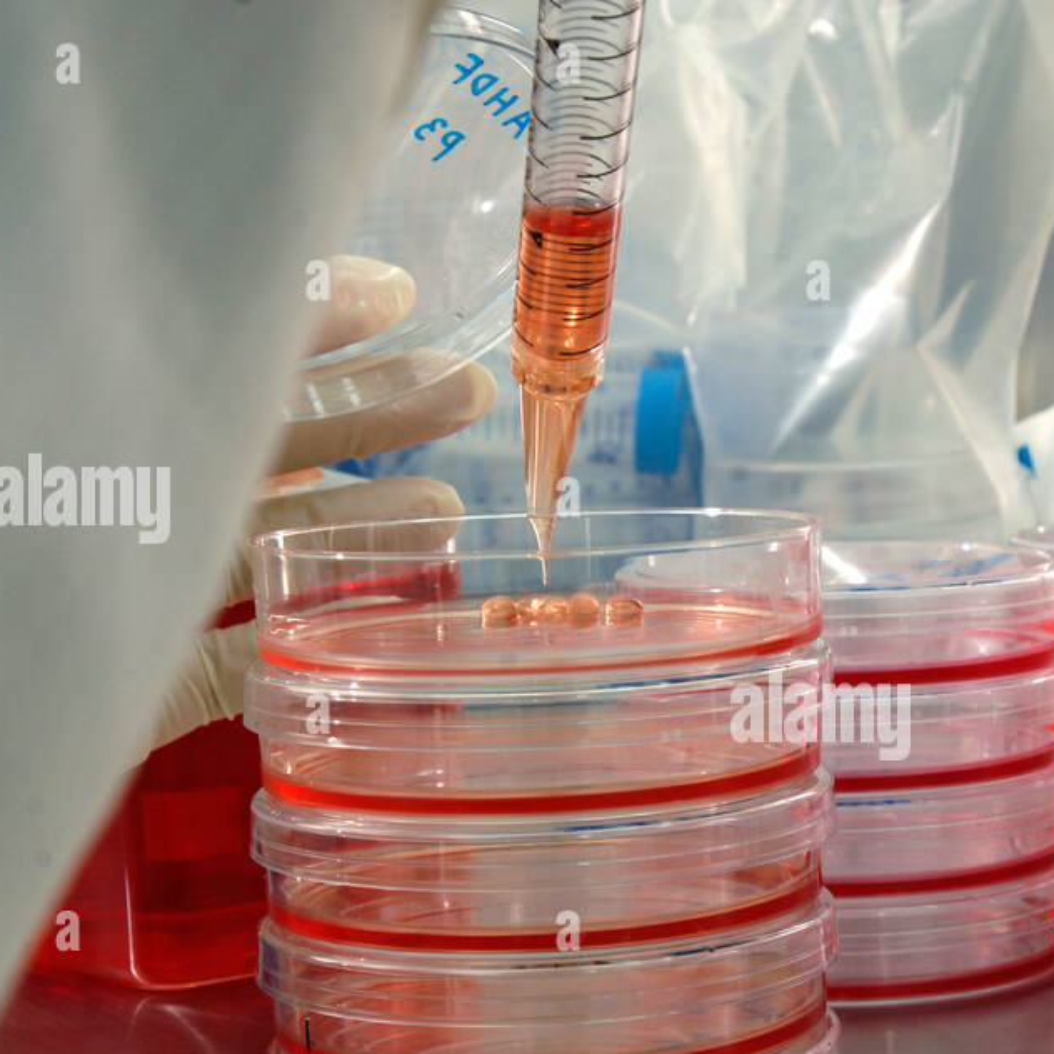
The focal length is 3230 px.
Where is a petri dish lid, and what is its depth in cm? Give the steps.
Position in the image: (537, 839)
Opposite edges: (250, 849), (828, 828)
Apparent size = √((828 − 250)² + (849 − 828)²) = 578 px
Physical size ≈ 9.3 cm
Depth = focal length × physical size ÷ apparent size = 3230 × 9.3 ÷ 578 = 52.0 cm
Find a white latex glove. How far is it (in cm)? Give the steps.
Position in the image: (334, 501)
Opposite edges: (160, 744), (411, 281)
Apparent size = √((411 − 160)² + (744 − 281)²) = 527 px
Physical size ≈ 10.8 cm
Depth = focal length × physical size ÷ apparent size = 3230 × 10.8 ÷ 527 = 66.2 cm
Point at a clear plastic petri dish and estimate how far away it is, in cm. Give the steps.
Position in the image: (536, 737)
Opposite edges: (262, 746), (813, 734)
Apparent size = √((813 − 262)² + (746 − 734)²) = 551 px
Physical size ≈ 8.9 cm
Depth = focal length × physical size ÷ apparent size = 3230 × 8.9 ÷ 551 = 52.2 cm
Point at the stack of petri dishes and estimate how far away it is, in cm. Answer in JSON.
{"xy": [546, 864], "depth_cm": 51.7}
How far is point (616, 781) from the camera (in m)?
0.517
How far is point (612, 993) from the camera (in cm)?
51.9
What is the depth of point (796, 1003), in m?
0.541
